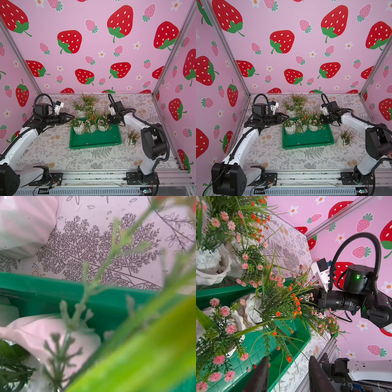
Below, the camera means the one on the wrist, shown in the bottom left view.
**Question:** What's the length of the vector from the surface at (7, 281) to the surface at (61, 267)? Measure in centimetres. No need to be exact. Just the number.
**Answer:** 6

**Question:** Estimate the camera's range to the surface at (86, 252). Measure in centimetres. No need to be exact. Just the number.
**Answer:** 18

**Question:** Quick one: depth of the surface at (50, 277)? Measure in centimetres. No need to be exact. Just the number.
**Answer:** 19

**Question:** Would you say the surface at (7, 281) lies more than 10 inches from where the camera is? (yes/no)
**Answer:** No.

